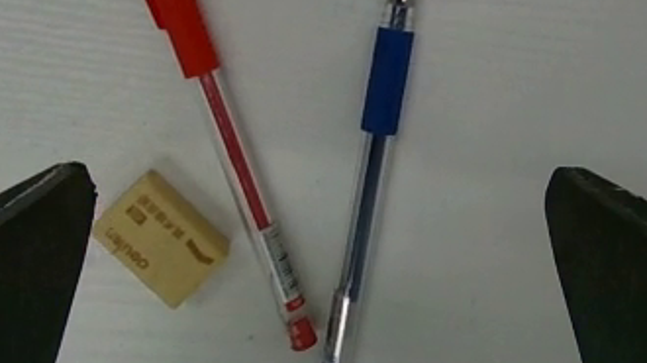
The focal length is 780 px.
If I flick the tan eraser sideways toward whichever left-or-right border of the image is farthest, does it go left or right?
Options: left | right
right
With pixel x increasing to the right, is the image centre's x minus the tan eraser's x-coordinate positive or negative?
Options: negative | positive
positive
